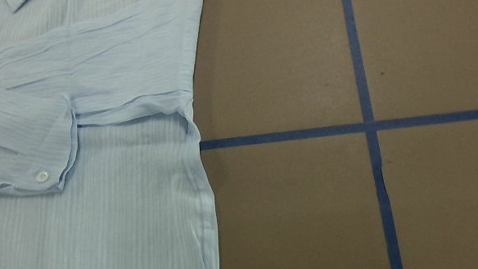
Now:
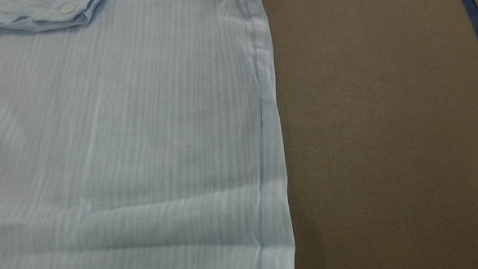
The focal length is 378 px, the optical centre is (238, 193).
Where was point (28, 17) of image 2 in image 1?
[9, 185]
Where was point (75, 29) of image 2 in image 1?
[51, 195]
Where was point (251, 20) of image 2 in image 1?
[200, 197]
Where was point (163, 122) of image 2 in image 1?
out of view
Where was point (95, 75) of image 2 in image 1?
[72, 248]
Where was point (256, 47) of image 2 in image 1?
[203, 227]
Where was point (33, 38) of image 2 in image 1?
[15, 203]
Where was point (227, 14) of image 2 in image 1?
[180, 187]
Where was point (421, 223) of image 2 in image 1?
out of view
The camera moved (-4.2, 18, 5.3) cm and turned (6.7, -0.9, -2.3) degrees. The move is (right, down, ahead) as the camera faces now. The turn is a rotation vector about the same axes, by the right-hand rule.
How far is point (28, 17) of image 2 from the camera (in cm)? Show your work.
Same point in image 1: (9, 185)
Lens distortion: small
With the camera's turn undone = (9, 185) rotated by (-6.7, 0.9, 2.3) degrees = (16, 220)
Disparity in y = 220 - 17 = 203 px
Pixels from centre = 220 - 193 = 27 px
Depth = (focal length * move down - pixels from centre * move ahead) / disparity = (378 * 18 - 27 * 5.3) / 203 = (6804 - 143.1) / 203 = 6660.9 / 203 = 32.8 cm
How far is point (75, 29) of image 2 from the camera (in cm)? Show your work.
Same point in image 1: (51, 195)
Lens distortion: small
With the camera's turn undone = (51, 195) rotated by (-6.7, 0.9, 2.3) degrees = (56, 232)
Disparity in y = 232 - 29 = 203 px
Pixels from centre = 232 - 193 = 39 px
Depth = (focal length * move down - pixels from centre * move ahead) / disparity = (378 * 18 - 39 * 5.3) / 203 = (6804 - 206.7) / 203 = 6597.3 / 203 = 32.5 cm
